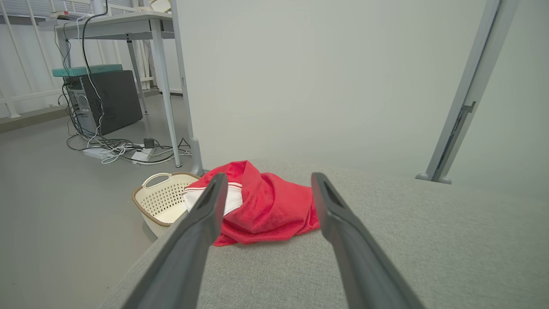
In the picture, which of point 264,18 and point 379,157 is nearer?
point 264,18

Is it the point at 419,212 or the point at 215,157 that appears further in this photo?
the point at 215,157

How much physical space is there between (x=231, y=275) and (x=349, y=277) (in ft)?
0.737

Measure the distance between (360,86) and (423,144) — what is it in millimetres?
297

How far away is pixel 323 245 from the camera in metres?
0.284

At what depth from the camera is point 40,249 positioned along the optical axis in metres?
0.724

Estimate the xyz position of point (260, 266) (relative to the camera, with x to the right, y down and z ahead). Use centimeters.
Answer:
(-1.6, 12.7, 25.9)

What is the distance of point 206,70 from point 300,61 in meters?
0.384

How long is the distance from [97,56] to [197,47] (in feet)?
8.903

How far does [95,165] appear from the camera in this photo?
50.24 inches

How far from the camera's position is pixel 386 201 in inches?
14.82

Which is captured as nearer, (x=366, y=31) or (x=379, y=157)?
(x=366, y=31)

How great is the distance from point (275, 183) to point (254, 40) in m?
0.626

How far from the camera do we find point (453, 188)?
435mm

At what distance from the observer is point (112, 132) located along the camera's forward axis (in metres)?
1.848

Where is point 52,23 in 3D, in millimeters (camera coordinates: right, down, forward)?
(-1455, -919, 1273)

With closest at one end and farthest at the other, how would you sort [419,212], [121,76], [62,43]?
[419,212]
[62,43]
[121,76]

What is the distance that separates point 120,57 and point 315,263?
3602 millimetres

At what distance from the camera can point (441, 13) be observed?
55.4 centimetres

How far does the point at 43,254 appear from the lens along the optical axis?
0.709 m

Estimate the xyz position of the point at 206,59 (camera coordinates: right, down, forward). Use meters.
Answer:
(-0.266, -0.409, 0.821)

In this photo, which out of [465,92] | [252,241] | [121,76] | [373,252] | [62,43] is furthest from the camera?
[121,76]

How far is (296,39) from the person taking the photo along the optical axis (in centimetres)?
69.8
